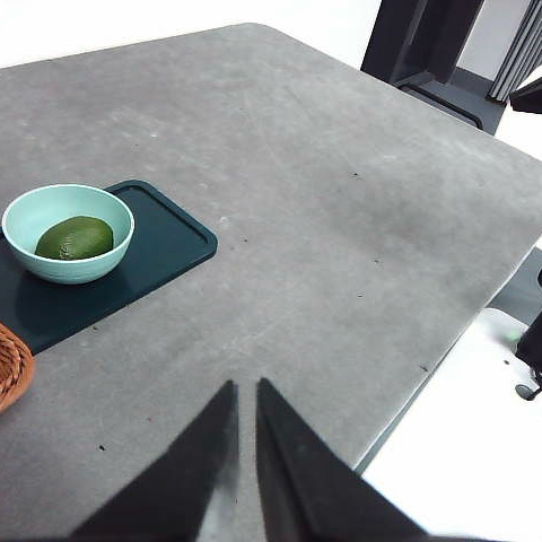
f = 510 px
**Question:** Claim one: the bowl located at (x=42, y=208) is bigger than the avocado located at (x=79, y=237). Claim two: the avocado located at (x=79, y=237) is bigger than the bowl located at (x=42, y=208). Which claim is true, claim two or claim one?
**Answer:** Claim one

**Question:** When grasped by the same hand, would the avocado located at (x=79, y=237) stick out further from the fingers than the bowl located at (x=42, y=208)?
**Answer:** No

**Question:** Which way should the camera turn, left or right, for the avocado located at (x=79, y=237) to still be visible after whatever is at the centre of the current view has left the frame?
**Answer:** Left

**Question:** Were the photo reflected across its horizontal midline, where would the bowl located at (x=42, y=208) end up, left or right?
**Answer:** Left

